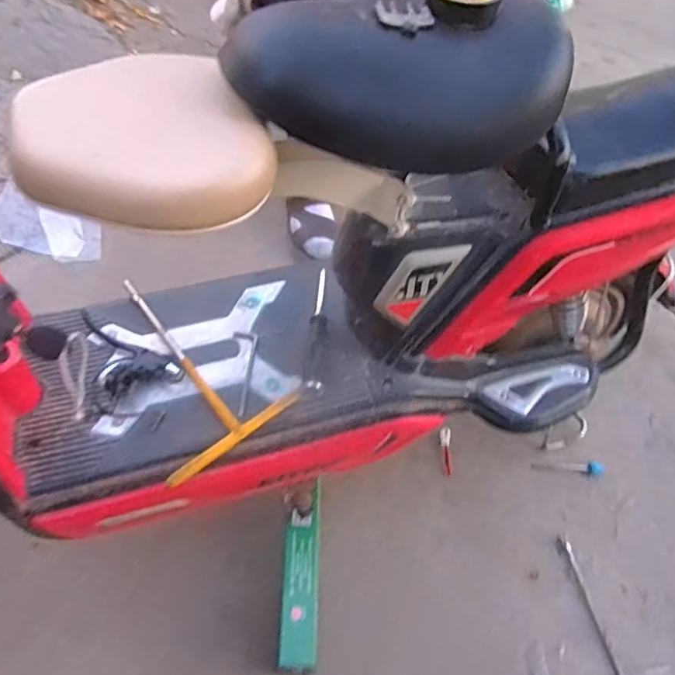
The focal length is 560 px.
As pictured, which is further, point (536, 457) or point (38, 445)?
point (536, 457)

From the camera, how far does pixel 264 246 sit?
4.291 feet

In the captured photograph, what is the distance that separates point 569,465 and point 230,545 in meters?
0.604

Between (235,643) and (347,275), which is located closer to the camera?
(347,275)

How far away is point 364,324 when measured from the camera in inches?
28.31

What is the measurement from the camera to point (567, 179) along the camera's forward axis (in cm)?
55.4

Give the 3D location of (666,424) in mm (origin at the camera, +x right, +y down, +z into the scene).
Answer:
(626, 164, 1050)

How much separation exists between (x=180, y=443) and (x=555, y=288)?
46.5 centimetres

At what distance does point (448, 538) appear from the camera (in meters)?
0.924

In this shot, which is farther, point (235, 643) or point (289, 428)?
point (235, 643)

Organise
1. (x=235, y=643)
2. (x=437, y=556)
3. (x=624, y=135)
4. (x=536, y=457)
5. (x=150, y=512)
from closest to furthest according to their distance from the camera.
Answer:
(x=624, y=135)
(x=150, y=512)
(x=235, y=643)
(x=437, y=556)
(x=536, y=457)

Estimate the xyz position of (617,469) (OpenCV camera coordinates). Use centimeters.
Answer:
(50.4, 23.8, 99.9)

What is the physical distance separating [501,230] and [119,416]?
0.481 meters

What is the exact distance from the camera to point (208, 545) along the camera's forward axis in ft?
2.956

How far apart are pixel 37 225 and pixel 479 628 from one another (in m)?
1.200

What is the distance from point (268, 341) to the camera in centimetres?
72.2

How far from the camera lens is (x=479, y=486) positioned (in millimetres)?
976

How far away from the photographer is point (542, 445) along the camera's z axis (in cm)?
101.2

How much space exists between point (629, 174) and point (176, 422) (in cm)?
56.4

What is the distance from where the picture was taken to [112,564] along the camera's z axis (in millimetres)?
874

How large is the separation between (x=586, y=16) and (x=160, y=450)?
7.478ft

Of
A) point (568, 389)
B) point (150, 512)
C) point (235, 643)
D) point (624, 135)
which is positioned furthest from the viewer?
point (235, 643)

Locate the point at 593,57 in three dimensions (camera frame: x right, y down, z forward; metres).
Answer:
(0.859, -0.940, 1.822)
